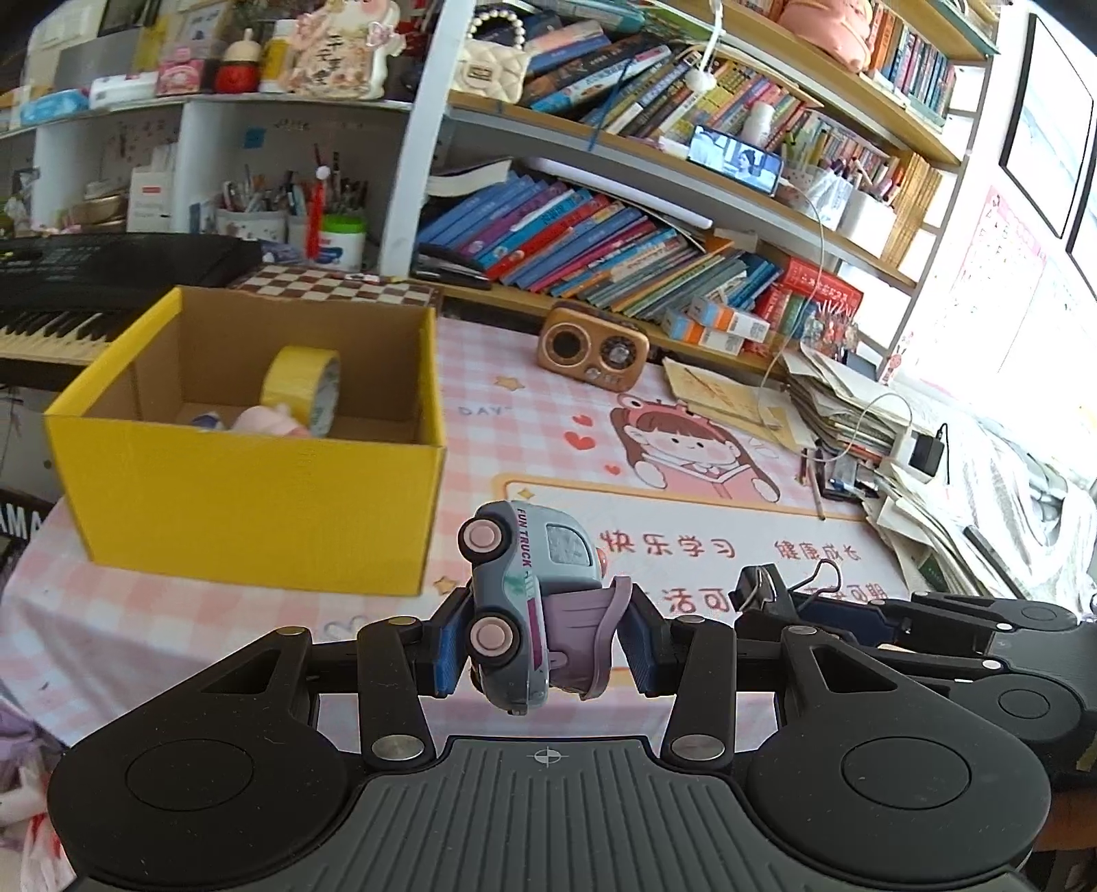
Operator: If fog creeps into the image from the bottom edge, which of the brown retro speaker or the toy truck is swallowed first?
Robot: the toy truck
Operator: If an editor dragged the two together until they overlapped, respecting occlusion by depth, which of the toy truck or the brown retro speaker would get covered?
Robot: the brown retro speaker
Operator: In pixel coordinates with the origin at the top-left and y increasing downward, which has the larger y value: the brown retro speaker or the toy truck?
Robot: the toy truck
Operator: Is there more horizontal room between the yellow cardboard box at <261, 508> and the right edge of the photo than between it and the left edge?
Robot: yes
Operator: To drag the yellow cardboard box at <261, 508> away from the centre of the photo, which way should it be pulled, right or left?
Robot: left
